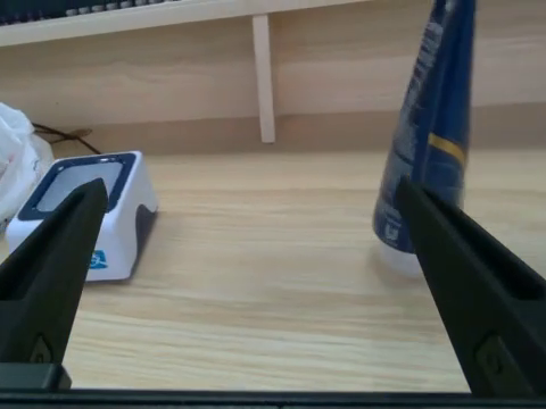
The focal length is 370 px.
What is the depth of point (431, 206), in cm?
10.6
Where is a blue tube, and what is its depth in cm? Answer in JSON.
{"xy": [428, 135], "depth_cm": 20.0}
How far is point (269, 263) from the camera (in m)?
0.317
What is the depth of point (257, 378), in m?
0.235
